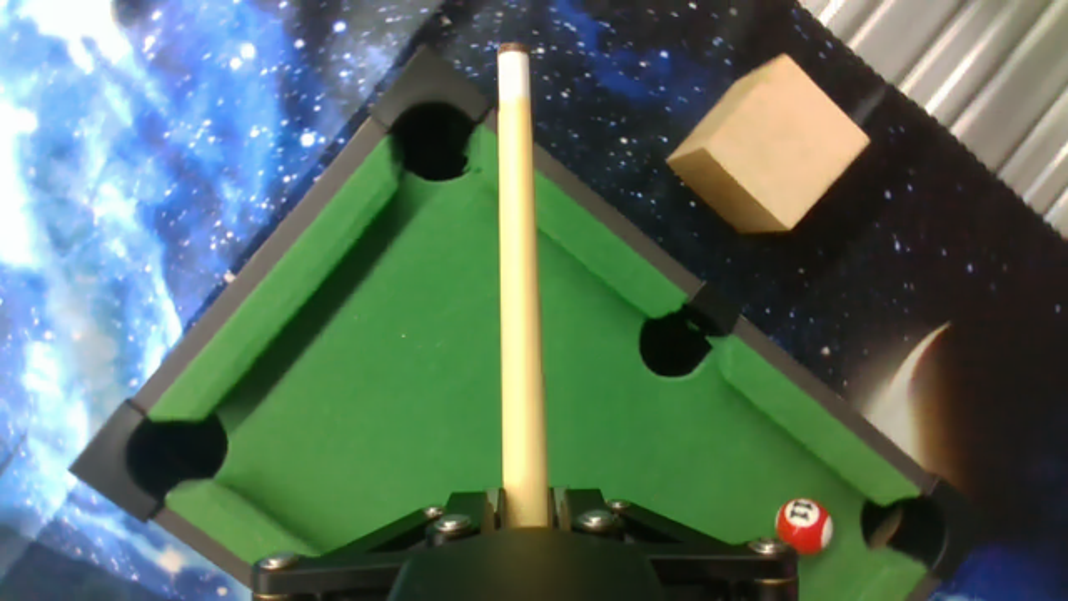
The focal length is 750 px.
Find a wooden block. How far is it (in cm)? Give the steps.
Position in the image: (773, 144)
Edge pixels: (715, 208), (822, 93)
Size in pixels = √((822 - 715)² + (208 - 93)²) = 157 px
Real size ≈ 7.6 cm
Distance = focal length × real size / size in pixels = 750 × 7.6 / 157 = 36.3 cm
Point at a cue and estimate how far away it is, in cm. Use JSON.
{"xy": [524, 464], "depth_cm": 16.8}
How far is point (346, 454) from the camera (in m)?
0.344
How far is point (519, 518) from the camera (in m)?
0.163
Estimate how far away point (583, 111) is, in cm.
40.2
